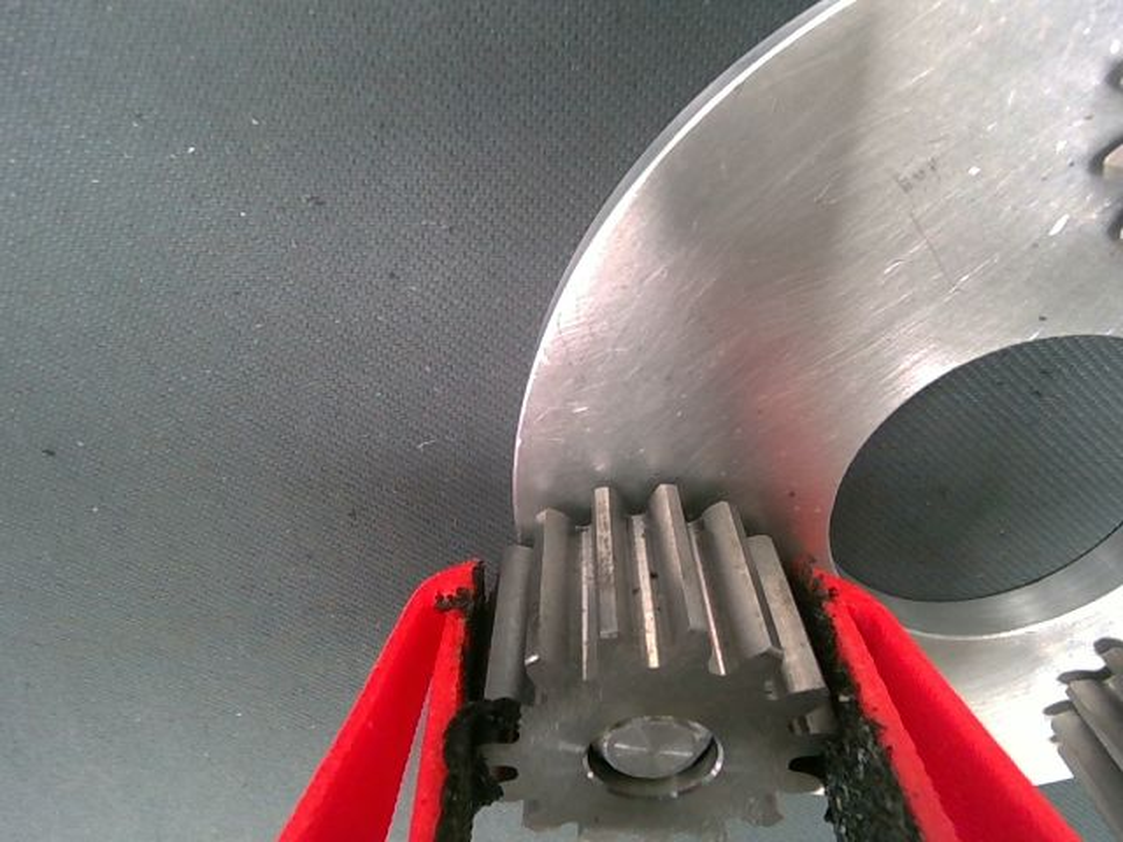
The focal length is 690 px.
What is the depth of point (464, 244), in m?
0.083
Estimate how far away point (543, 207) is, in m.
0.081
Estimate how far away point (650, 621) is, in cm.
7.6
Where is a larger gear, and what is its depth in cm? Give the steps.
Location: (653, 649)
Edges: (490, 662), (815, 662)
Apparent size = 815 - 490 = 325 px
True size ~ 3.6 cm
Depth = focal length * true size / apparent size = 690 * 3.6 / 325 = 7.6 cm
